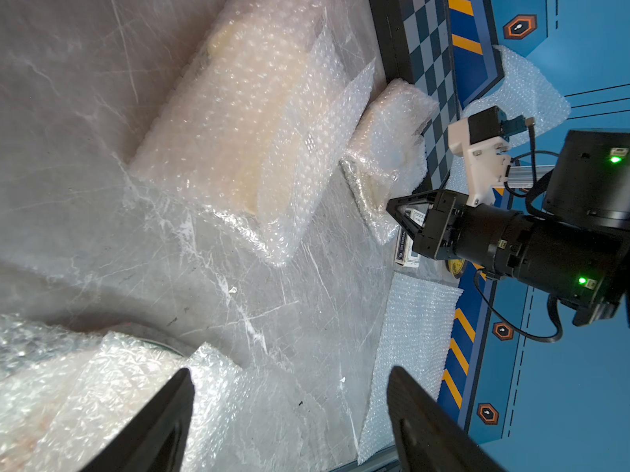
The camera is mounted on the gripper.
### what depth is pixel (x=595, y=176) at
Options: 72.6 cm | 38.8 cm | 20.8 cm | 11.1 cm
20.8 cm

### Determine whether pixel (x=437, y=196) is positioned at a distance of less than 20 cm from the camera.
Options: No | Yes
No

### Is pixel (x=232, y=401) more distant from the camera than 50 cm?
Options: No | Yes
No

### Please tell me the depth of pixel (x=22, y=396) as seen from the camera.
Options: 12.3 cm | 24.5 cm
12.3 cm

